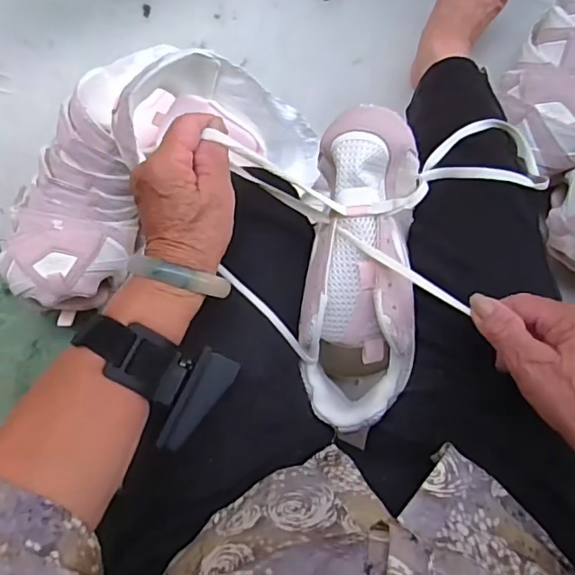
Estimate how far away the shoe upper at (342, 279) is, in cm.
42.5
